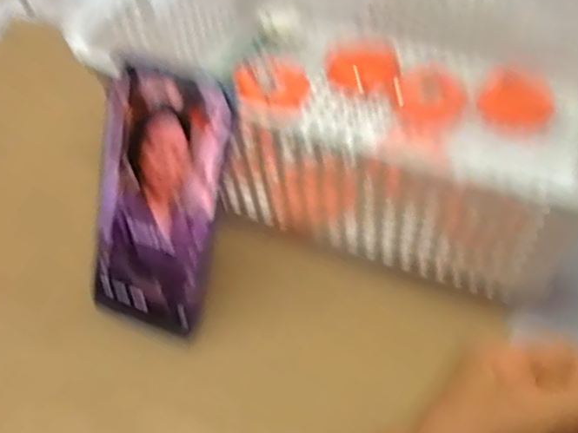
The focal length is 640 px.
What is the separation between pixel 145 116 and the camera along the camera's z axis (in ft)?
1.22

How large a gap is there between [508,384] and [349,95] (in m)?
0.32

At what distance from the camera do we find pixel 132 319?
421 millimetres

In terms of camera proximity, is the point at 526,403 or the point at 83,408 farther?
the point at 83,408

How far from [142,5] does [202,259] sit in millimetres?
192

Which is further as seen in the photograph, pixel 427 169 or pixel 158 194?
pixel 158 194

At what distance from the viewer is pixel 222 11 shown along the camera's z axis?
22.23 inches

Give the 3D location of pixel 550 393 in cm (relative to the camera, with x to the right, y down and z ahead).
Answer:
(11.8, 8.0, 28.6)

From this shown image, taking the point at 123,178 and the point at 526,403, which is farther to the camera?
the point at 123,178

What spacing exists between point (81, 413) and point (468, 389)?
0.25 metres

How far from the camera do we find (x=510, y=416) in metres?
0.28

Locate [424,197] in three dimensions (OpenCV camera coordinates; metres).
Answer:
(0.078, -0.011, 0.366)

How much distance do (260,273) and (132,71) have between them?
0.511 ft

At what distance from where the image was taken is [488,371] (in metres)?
0.30

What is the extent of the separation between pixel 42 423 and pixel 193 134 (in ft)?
0.68

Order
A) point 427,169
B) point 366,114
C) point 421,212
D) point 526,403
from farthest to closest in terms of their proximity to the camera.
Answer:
point 366,114 > point 421,212 > point 427,169 > point 526,403

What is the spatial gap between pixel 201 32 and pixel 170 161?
226mm

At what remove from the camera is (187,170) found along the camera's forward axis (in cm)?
37.0

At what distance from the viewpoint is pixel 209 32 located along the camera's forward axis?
563 millimetres

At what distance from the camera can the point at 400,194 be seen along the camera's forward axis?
0.38m

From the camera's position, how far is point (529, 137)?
1.655ft

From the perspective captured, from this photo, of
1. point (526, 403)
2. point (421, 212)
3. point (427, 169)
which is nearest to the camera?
point (526, 403)

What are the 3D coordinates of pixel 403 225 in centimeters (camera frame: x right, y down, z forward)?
(7.2, 0.5, 40.1)
